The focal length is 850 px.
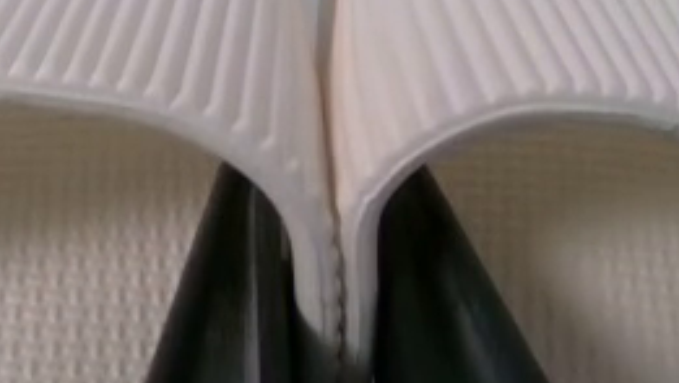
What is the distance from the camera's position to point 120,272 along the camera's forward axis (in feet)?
0.573

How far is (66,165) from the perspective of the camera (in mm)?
176

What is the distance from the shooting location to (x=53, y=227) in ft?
0.580

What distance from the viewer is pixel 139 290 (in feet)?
0.571

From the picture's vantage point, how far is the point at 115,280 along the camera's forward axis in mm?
174

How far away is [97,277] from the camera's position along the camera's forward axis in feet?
0.569
